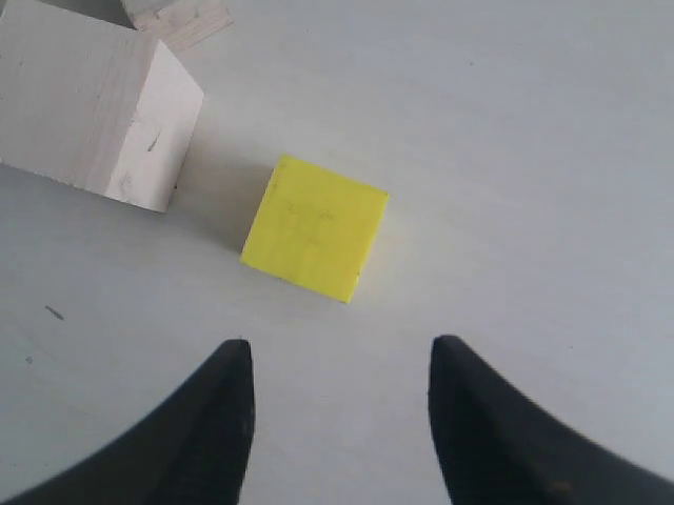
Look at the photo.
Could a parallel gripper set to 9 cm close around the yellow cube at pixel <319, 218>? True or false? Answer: True
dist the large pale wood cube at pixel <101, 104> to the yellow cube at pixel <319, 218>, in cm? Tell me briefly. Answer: approx 11.6 cm
